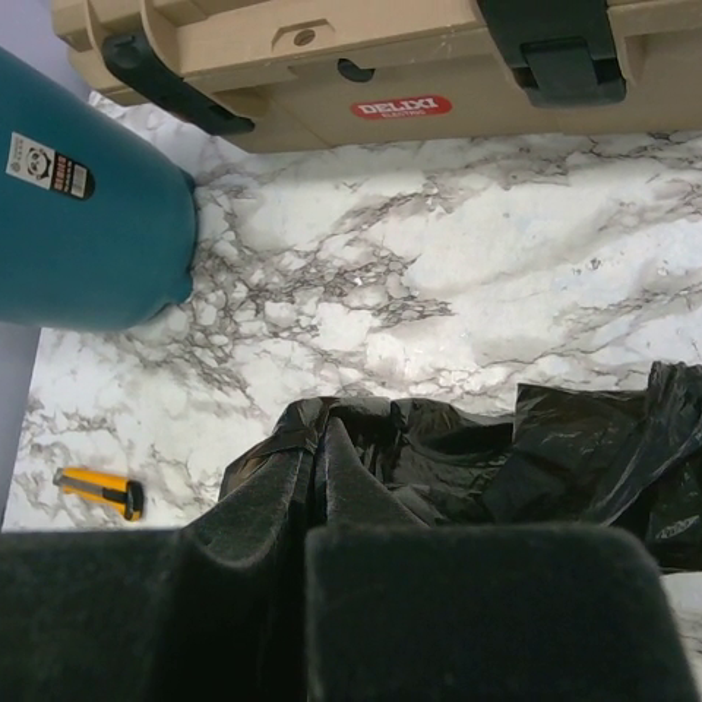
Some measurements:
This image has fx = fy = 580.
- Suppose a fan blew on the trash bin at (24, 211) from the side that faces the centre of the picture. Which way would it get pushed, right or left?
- Left.
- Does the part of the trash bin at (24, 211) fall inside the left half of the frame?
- Yes.
